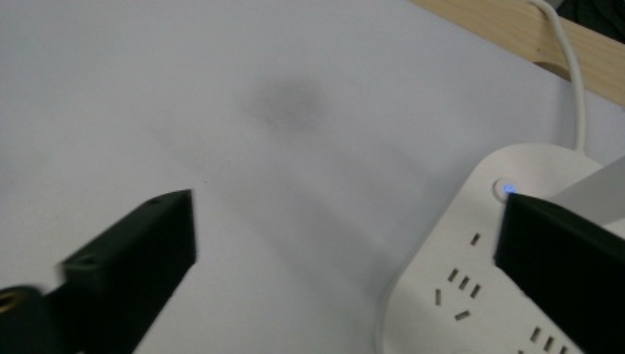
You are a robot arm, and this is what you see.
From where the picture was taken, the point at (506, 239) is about 3.5 inches away.
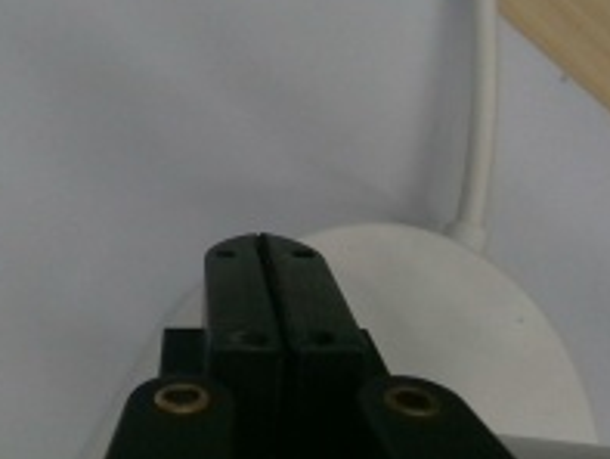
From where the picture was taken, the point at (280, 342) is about 3.0 inches away.
